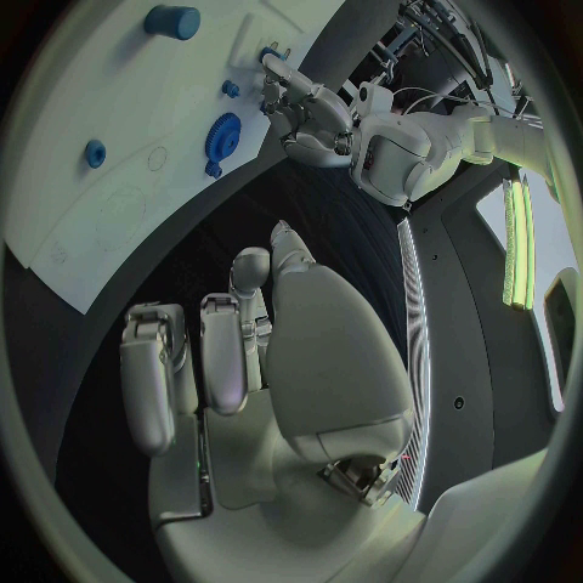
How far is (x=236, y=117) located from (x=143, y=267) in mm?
228

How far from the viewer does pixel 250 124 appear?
218 mm

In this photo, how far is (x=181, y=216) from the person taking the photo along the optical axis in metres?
0.245

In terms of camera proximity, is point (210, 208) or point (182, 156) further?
point (210, 208)

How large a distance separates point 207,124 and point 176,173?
0.196 ft

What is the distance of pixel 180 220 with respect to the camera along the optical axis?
0.249 meters

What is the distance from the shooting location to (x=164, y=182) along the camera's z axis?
5.68 inches

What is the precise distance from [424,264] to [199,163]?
7.746ft

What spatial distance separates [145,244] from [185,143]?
13.1 centimetres

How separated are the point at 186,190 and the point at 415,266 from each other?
2342 millimetres

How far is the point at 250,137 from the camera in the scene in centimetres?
25.0

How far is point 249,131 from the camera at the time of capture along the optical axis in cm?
23.3

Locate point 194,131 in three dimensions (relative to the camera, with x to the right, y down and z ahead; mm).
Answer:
(-104, -145, 135)

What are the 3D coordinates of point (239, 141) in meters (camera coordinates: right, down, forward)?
(-0.081, -0.207, 0.231)

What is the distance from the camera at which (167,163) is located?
0.424 ft

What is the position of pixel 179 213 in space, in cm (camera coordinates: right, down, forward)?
(-18.2, -10.6, 23.0)

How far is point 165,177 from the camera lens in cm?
14.2

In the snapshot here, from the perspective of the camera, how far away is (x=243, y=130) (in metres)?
0.214

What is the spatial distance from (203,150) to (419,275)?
2.254 meters
